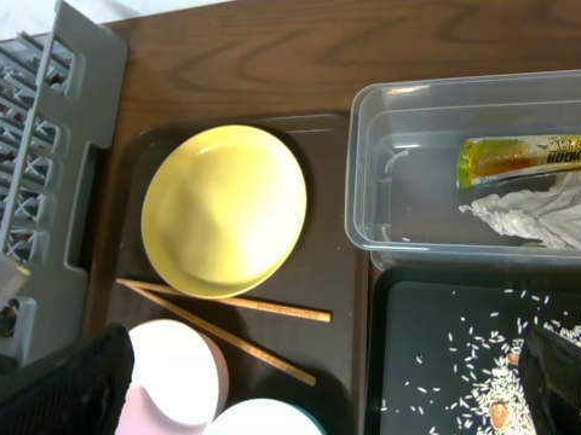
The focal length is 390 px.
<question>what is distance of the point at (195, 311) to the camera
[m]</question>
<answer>0.412 m</answer>
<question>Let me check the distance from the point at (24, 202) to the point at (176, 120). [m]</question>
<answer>0.182 m</answer>
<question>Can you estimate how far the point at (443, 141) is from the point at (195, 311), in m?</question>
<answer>0.298 m</answer>
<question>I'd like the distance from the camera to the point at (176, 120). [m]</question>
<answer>0.490 m</answer>
